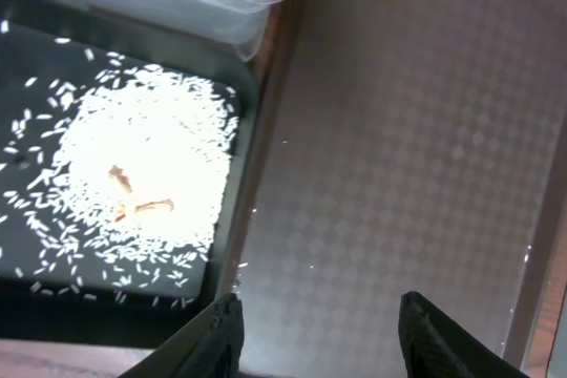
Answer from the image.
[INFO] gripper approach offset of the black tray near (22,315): 3 in.
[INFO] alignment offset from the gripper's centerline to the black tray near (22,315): 7 in to the left / 3 in down.
